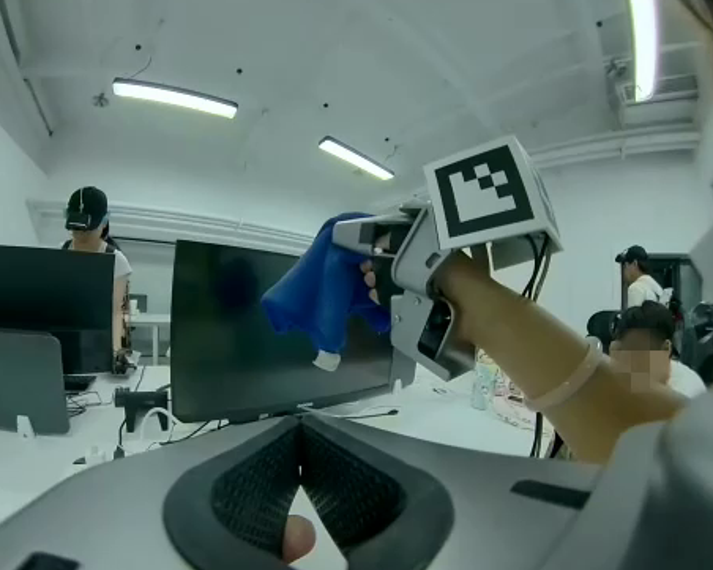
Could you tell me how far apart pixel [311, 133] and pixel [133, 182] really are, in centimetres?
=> 246.2 cm
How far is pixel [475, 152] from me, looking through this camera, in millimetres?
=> 145 mm
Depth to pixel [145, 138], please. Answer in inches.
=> 82.8 in
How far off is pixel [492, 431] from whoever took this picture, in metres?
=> 0.647 m
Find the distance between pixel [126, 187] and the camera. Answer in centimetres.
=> 200.8 cm
